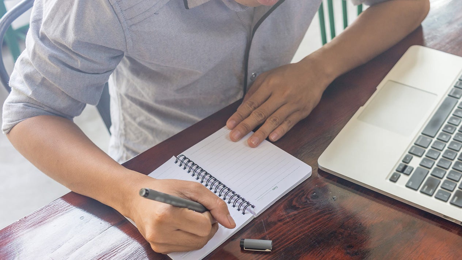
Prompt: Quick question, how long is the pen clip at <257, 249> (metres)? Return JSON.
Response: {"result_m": 0.033}

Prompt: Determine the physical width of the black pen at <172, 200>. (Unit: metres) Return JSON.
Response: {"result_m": 0.010}

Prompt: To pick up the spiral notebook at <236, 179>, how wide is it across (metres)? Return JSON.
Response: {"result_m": 0.132}

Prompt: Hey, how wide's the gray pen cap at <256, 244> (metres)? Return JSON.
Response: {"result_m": 0.013}

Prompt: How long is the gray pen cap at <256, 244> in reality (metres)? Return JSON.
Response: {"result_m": 0.038}

